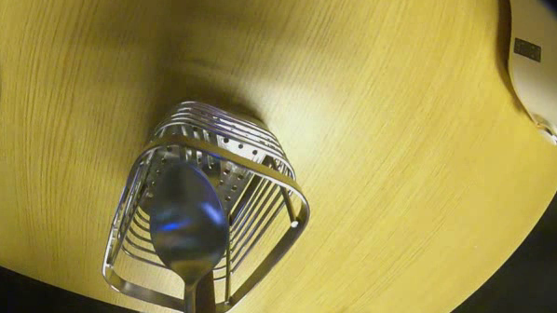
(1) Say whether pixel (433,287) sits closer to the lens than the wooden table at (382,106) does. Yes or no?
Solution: no
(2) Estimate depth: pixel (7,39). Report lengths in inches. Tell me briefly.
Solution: The distance from the camera to pixel (7,39) is 5.7 inches.
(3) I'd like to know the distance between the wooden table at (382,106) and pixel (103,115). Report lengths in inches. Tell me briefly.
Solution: Between the wooden table at (382,106) and pixel (103,115), the distance is 7.5 inches.
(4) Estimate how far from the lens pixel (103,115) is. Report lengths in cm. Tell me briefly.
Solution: From the lens, pixel (103,115) is about 18.5 centimetres away.
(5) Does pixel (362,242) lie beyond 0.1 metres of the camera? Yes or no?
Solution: yes
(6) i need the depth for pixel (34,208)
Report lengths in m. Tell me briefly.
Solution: From where the picture was taken, pixel (34,208) is about 0.202 metres away.
